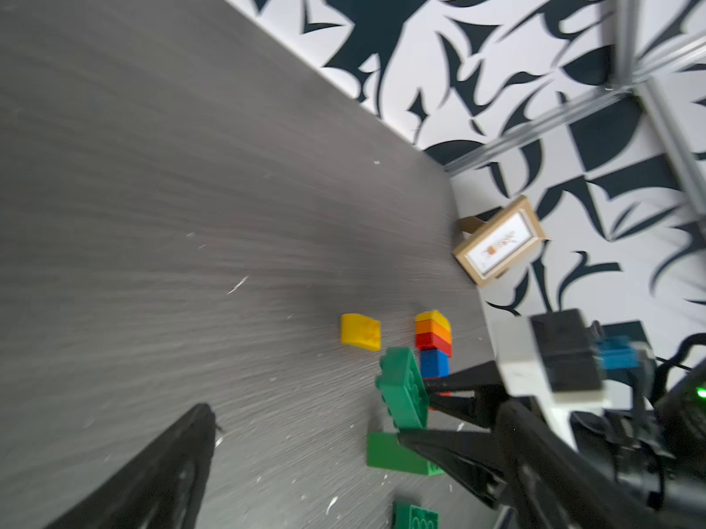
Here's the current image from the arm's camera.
Prompt: How far off is the spot at pixel column 162, row 407 from whoever took this picture? [inches]
Response: 8.0 in

Prompt: Is the spot at pixel column 437, row 401 farther from the camera than the spot at pixel column 140, row 263? Return a boolean.
Response: True

Prompt: Give me the direct distance from the spot at pixel column 162, row 407 to the spot at pixel column 243, row 51. [inches]
Response: 14.6 in

Prompt: Is the spot at pixel column 161, row 282 less than 15 in away from where the picture was taken? Return a boolean.
Response: True

Prompt: Please tell me the depth of the spot at pixel column 663, row 317 as seen from the camera. [inches]
Response: 24.8 in

Prompt: Estimate the camera's range to the spot at pixel column 26, row 27. [inches]
Response: 7.8 in

Prompt: Let me know the depth of the spot at pixel column 243, row 51. [inches]
Response: 14.0 in

